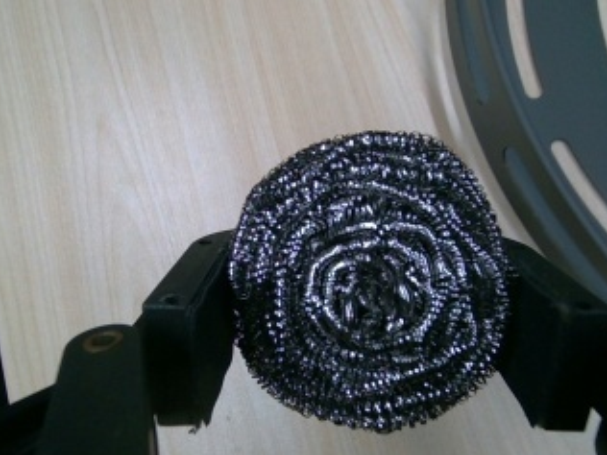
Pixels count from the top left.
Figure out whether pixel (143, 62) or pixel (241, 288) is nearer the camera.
Pixel (241, 288)

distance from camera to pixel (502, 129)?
0.162 m

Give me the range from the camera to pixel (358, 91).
0.191 m

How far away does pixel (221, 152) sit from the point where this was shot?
0.194 m

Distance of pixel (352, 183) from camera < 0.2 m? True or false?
True

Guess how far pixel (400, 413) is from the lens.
0.067 m

